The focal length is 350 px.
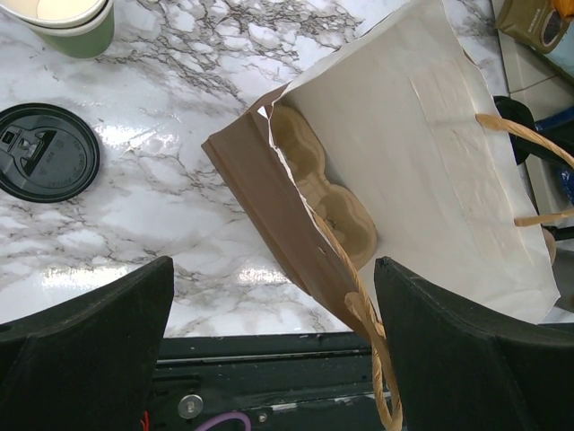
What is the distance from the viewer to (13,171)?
0.326m

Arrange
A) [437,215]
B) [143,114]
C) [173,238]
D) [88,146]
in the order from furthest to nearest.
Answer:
[173,238]
[143,114]
[88,146]
[437,215]

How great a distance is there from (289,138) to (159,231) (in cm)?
18.3

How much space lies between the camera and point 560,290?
1.887 feet

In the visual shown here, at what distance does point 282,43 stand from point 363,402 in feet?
1.675

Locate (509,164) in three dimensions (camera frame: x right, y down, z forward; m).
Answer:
(0.135, -0.034, 0.212)

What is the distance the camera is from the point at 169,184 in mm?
396

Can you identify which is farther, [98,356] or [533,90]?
[533,90]

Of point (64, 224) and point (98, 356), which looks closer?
point (98, 356)

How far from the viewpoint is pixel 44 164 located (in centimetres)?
33.6

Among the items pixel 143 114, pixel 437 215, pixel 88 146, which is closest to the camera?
pixel 437 215

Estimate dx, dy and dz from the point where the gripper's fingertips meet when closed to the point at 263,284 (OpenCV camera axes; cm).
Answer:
(-2.7, 6.3, 29.9)

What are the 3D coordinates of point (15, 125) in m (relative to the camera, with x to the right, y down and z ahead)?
(-0.255, -0.088, 0.323)

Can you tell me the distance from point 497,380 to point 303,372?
0.458m

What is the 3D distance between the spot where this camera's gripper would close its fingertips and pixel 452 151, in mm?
165

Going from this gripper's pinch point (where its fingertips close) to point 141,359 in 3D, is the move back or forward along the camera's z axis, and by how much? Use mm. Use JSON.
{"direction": "back", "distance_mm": 35}

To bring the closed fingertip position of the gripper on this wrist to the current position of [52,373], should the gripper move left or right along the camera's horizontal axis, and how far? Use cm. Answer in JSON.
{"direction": "left", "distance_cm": 4.3}

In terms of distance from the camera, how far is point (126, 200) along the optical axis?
0.383 meters

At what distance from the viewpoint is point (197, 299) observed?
0.422 m

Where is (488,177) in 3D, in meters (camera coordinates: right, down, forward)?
(0.130, -0.028, 0.228)

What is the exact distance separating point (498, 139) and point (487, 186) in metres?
0.036

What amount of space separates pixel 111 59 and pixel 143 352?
0.351 m

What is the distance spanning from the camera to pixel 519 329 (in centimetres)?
7.3

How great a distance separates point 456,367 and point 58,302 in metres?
0.411

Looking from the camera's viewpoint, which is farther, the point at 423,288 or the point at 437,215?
the point at 437,215

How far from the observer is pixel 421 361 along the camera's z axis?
0.325ft

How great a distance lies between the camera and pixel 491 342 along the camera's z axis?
0.212ft
